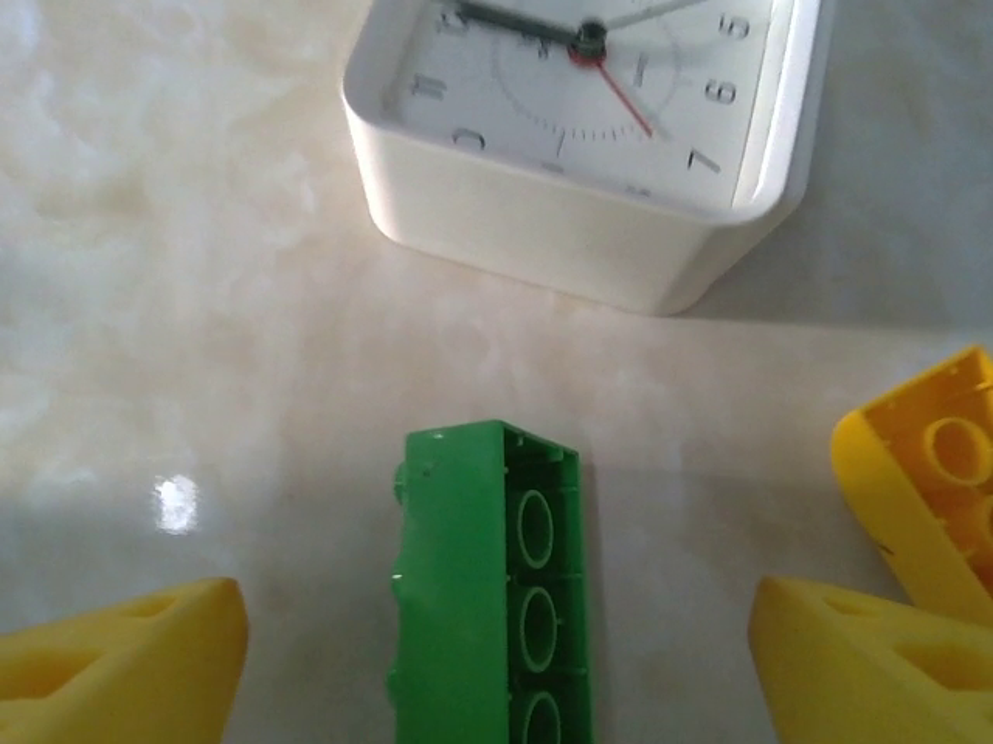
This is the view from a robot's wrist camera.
Q1. If the orange-yellow studded brick at x=931, y=465 tows the white square plastic clock behind it, which way is the pair heading in the image, right or left?
A1. Right.

Q2. A person faces the camera. To push the orange-yellow studded brick at x=931, y=465 toward the small green studded plastic brick at x=489, y=589, which way should they slide it, their left or right?
A2. Right.

Q3. Plotting raw top-origin pixel (x, y) centers on a standard y-up chart, which point sits nearer the chart's top, the white square plastic clock or the small green studded plastic brick at x=489, y=589?
A3. The small green studded plastic brick.

Q4. Plotting raw top-origin pixel (x, y) centers on a standard y-up chart, which point sits nearer the chart's top, the white square plastic clock or the small green studded plastic brick at x=489, y=589?
A4. The small green studded plastic brick.

